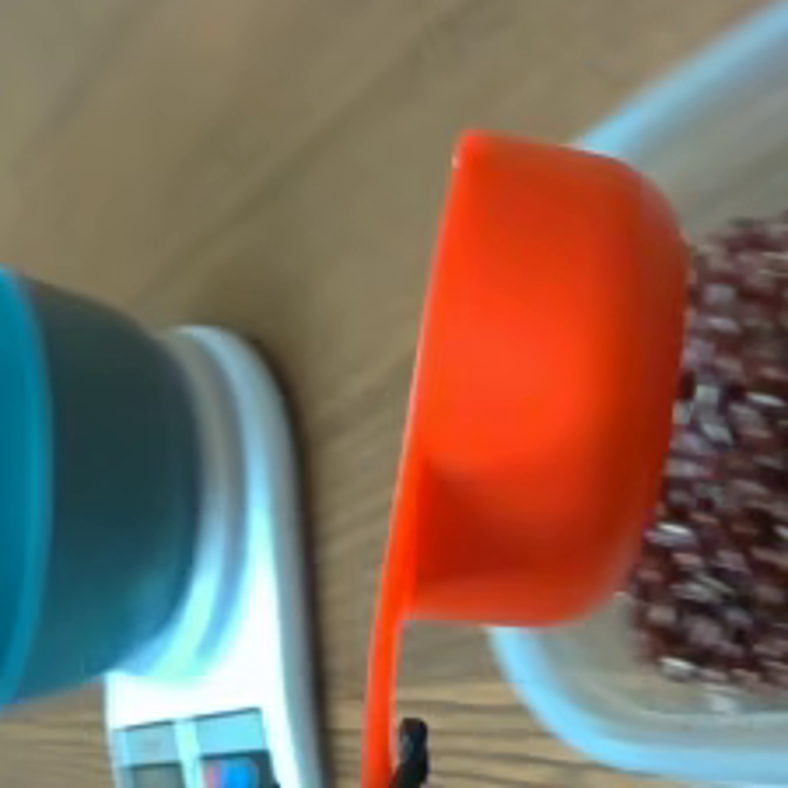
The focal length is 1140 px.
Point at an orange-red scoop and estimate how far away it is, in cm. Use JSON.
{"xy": [537, 432], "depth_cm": 13.4}
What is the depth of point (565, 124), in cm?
33.1
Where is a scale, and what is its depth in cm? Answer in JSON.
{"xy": [211, 695], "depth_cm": 43.7}
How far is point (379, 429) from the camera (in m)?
0.395
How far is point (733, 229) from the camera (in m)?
0.222
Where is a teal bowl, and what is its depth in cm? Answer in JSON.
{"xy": [61, 446], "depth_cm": 36.2}
